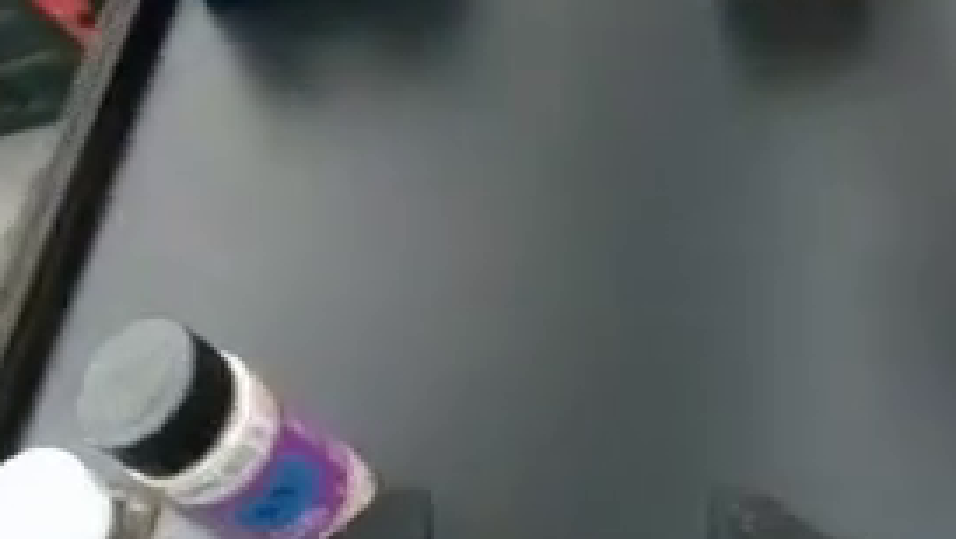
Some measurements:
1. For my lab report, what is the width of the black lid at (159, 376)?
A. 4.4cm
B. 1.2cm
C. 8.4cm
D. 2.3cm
A.
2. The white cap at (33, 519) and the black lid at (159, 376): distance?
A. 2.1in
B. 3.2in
A.
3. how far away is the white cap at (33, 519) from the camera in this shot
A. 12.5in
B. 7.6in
A.
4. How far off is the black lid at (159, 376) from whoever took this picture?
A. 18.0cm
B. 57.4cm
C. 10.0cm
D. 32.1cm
D.
